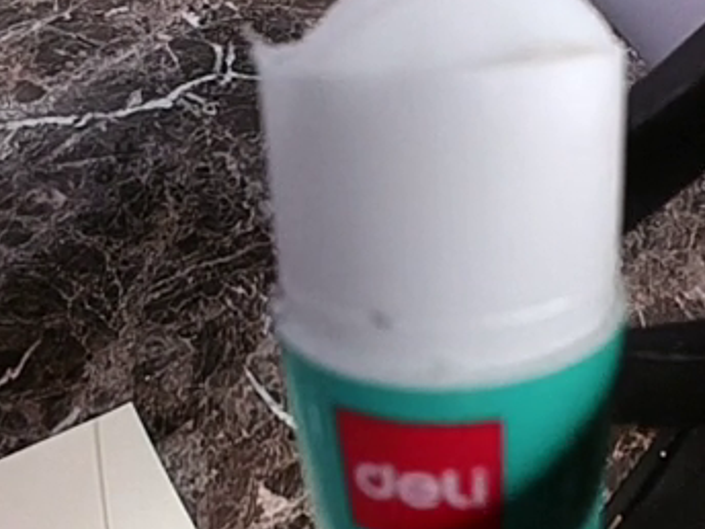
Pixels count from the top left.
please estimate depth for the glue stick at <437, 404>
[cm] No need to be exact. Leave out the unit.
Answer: 4
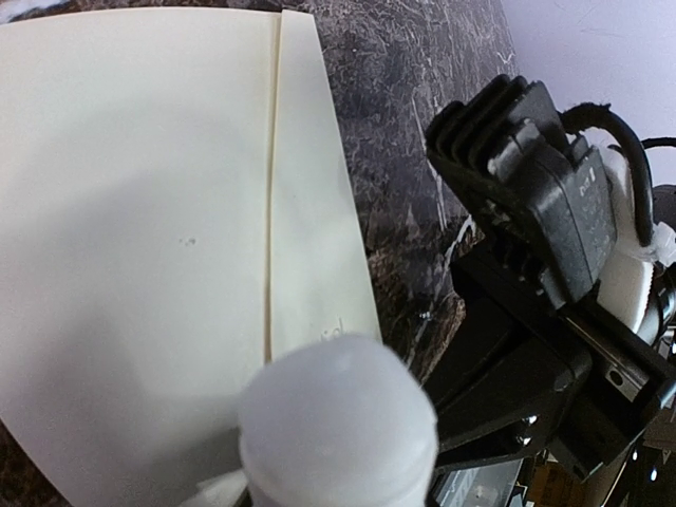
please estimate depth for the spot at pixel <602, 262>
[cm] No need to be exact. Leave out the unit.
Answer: 7
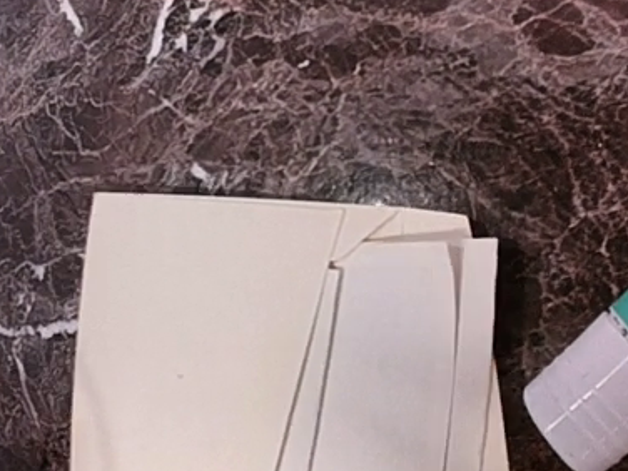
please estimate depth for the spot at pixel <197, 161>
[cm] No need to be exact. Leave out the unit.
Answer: 17
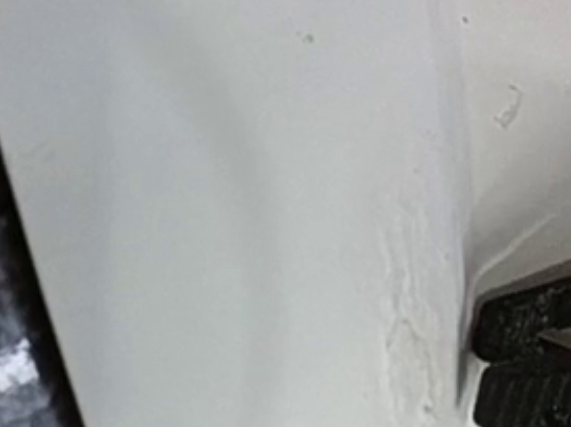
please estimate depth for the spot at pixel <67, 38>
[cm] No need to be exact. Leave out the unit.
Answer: 8
